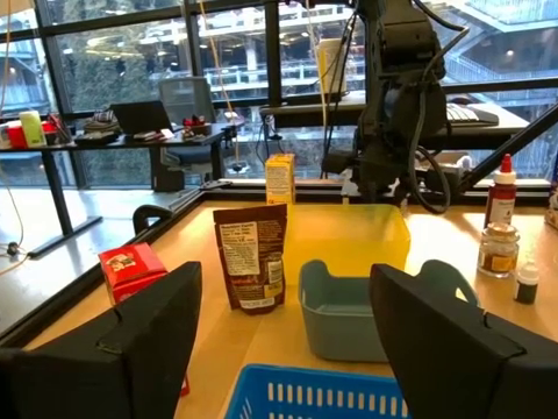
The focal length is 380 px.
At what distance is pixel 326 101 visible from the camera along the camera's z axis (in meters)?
1.214

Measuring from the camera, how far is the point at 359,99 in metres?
1.206

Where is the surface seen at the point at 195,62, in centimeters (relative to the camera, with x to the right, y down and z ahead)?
(-73.9, -129.9, 328.4)

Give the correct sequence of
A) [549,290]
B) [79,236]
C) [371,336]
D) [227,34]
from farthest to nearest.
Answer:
1. [227,34]
2. [79,236]
3. [549,290]
4. [371,336]

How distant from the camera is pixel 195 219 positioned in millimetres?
726

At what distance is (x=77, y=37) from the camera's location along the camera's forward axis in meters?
3.316

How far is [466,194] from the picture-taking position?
72.5 centimetres

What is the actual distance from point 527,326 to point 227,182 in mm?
666

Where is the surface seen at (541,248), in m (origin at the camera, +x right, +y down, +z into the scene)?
(0.361, 0.054, 0.546)

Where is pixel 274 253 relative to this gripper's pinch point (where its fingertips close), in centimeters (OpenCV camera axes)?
(-0.7, 2.8, 30.6)

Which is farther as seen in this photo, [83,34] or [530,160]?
[83,34]

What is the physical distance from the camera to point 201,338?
390 mm

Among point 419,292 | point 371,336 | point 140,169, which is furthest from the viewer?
point 140,169

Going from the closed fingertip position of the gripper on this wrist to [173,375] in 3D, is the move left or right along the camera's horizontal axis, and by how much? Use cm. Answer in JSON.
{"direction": "left", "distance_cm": 2.4}

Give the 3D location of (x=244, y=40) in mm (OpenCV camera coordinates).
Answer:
(-299, -1449, 3219)

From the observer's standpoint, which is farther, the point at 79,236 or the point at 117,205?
the point at 117,205

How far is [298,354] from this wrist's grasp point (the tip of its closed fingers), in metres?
0.281

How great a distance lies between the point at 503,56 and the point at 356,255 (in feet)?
10.304

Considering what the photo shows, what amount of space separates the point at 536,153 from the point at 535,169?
0.326 feet

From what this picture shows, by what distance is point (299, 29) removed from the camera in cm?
296.2

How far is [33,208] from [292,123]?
3.364 m

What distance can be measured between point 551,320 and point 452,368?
414 millimetres

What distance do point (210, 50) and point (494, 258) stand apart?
3.255 meters

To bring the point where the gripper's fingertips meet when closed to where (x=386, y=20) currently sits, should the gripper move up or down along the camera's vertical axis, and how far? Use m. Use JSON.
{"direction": "up", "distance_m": 0.266}

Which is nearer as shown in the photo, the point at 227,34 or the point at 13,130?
the point at 13,130

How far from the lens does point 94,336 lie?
6.0 cm

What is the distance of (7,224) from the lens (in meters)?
3.161
